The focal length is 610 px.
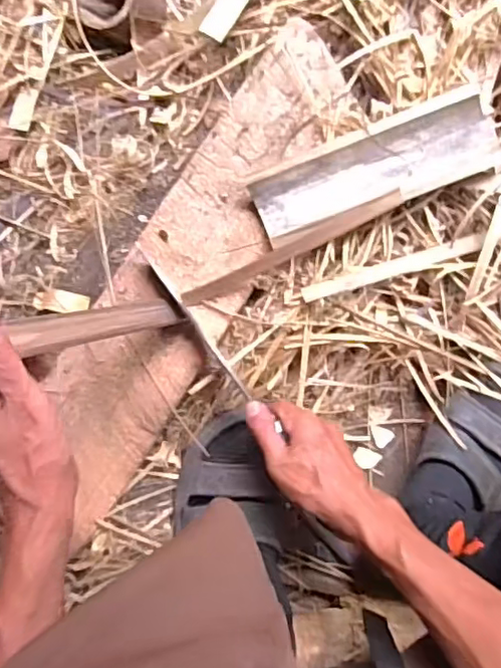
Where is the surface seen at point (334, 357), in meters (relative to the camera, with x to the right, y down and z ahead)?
(0.090, 0.024, 0.646)

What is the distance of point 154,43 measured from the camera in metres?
0.618

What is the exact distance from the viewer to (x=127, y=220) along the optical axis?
645mm

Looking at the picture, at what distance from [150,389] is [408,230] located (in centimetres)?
29.4

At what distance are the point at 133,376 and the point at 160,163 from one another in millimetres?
223

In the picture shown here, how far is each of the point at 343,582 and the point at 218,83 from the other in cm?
54.0

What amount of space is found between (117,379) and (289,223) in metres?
0.221

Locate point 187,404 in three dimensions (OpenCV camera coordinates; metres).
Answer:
(-0.062, 0.070, 0.627)

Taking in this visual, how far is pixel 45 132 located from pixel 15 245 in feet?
0.397

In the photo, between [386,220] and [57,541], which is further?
[386,220]

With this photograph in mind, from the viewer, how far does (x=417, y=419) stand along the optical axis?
659 mm

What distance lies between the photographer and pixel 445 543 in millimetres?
525

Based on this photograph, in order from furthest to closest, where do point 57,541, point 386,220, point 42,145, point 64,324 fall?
point 42,145
point 386,220
point 64,324
point 57,541

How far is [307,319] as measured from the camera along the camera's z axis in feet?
1.940

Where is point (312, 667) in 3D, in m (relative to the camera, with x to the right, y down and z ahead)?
(0.061, 0.316, 0.596)

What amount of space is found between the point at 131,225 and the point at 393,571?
41.6 cm

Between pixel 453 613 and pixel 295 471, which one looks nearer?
pixel 453 613

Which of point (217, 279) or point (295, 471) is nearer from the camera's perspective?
point (295, 471)

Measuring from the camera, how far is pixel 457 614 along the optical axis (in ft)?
1.307

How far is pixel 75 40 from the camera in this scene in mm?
634

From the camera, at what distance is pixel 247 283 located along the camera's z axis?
591mm

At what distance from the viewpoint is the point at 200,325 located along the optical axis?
1.972ft

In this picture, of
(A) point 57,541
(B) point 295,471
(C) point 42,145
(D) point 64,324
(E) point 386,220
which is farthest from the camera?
(C) point 42,145
